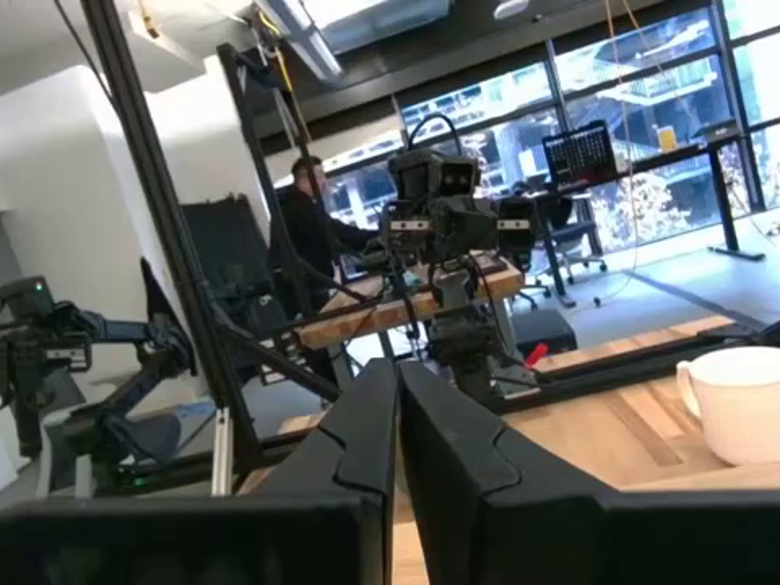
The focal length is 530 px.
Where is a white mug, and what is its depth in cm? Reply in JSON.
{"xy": [743, 389], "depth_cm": 45.8}
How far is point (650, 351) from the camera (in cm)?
76.7
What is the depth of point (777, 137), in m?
4.11
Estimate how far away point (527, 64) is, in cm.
437.4
